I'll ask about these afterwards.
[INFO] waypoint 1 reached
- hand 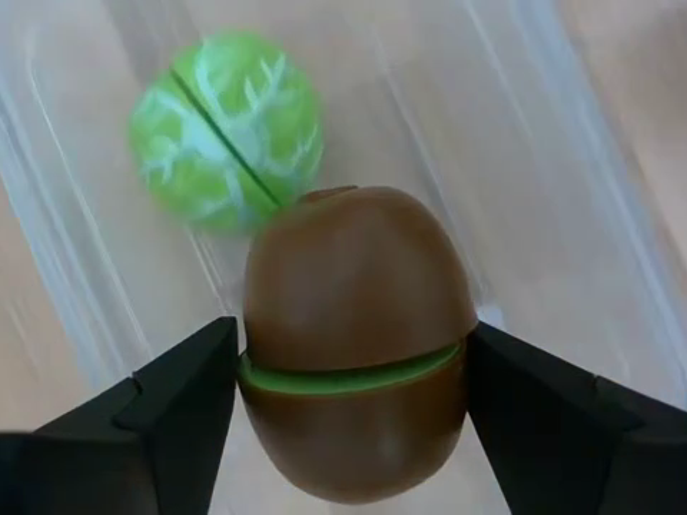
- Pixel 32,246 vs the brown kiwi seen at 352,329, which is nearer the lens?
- The brown kiwi seen at 352,329
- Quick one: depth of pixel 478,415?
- 3.8in
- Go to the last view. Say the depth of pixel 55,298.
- 5.8in
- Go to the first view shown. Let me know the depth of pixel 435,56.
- 6.2in
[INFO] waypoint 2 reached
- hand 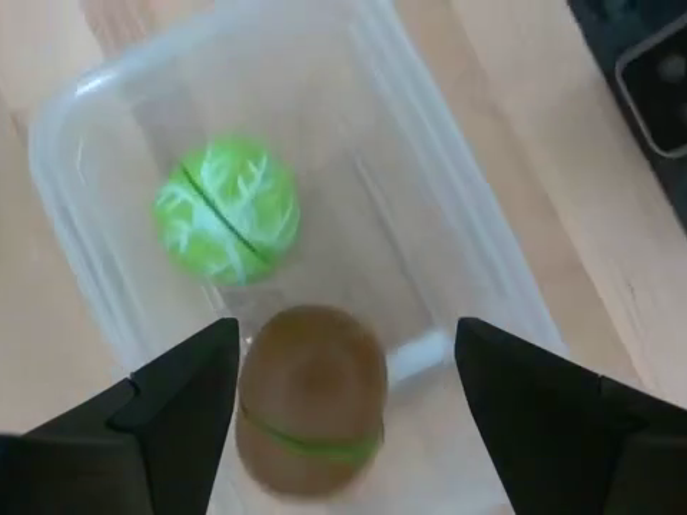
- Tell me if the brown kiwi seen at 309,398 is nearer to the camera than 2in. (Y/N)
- N
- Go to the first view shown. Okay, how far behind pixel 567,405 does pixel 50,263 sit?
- 3.1in
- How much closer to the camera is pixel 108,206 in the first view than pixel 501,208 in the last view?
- 2.0in
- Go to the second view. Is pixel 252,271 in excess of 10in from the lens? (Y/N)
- N
